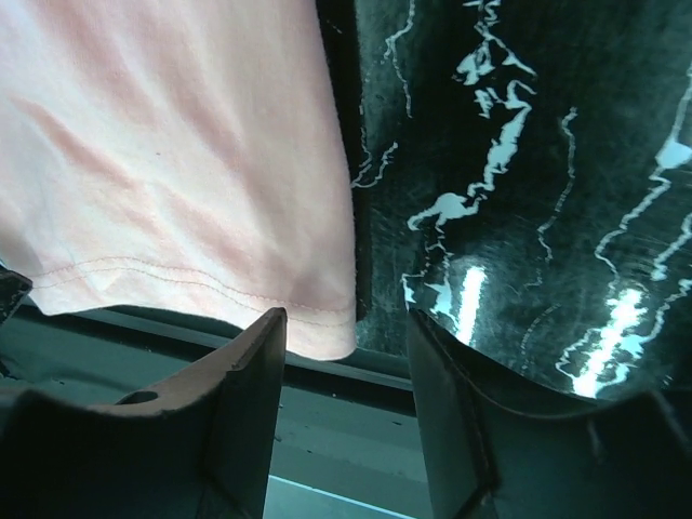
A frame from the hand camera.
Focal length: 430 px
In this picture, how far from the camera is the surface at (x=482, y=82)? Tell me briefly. 105mm.
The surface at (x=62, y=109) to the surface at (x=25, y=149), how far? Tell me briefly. Best guess: 34mm.
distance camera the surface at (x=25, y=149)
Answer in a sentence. The surface at (x=25, y=149) sits about 156mm away.
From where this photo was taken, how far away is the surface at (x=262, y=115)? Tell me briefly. 118mm or so.
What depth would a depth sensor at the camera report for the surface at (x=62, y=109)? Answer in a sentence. It's about 138mm away.
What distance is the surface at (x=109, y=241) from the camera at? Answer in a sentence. The camera is 172mm from the surface at (x=109, y=241).
